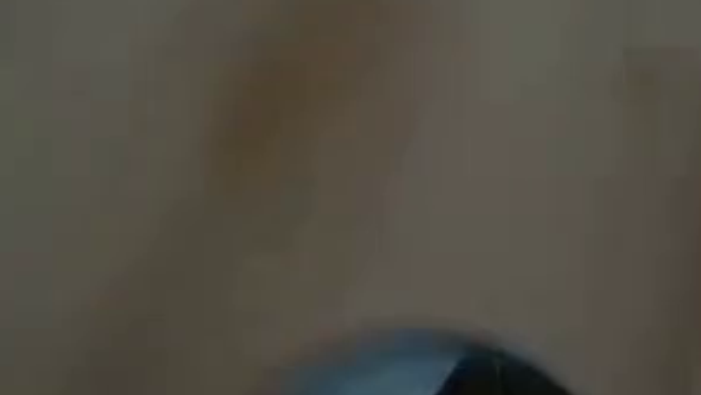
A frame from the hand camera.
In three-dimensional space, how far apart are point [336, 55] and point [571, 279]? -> Roughly 8.1 cm.
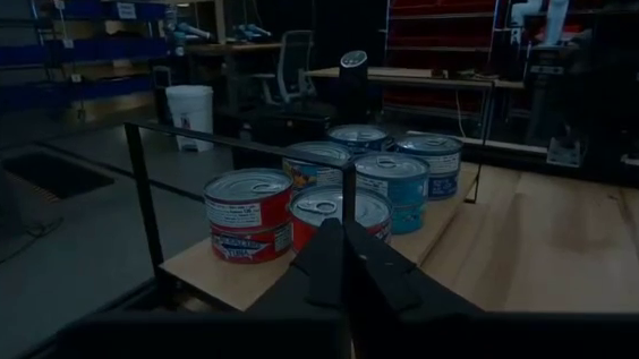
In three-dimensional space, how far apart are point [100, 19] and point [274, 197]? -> Roughly 390.7 cm.
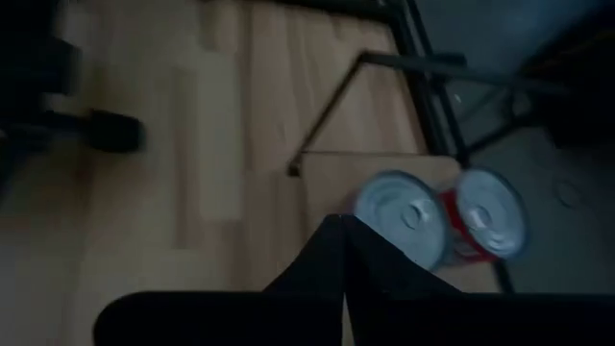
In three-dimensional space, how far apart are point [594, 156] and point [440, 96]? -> Roughly 230.1 cm.
